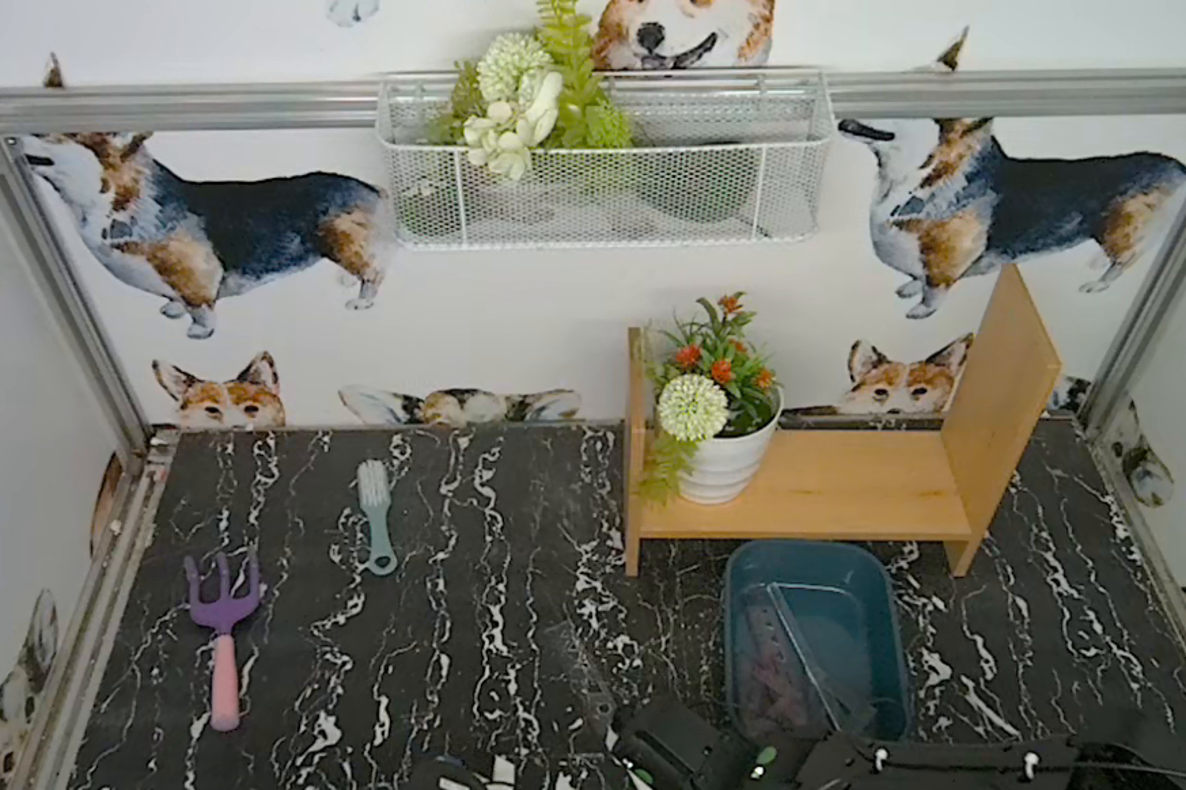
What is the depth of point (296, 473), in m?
1.199
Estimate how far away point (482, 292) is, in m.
1.124
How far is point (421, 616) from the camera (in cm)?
106.6
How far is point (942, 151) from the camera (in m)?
1.019
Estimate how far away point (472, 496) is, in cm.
117.6
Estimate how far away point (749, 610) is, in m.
1.062
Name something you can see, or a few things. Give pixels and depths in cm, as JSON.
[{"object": "pink straight stencil ruler", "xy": [780, 694], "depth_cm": 99.8}, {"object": "smoky large triangle ruler", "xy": [791, 690], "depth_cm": 99.8}, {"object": "teal plastic storage box", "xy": [815, 630], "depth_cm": 105.6}, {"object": "teal cleaning brush", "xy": [372, 471], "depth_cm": 118.1}, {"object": "potted flower white pot", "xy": [715, 405], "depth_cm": 93.4}, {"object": "purple pink garden rake", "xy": [226, 691], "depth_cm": 99.6}]
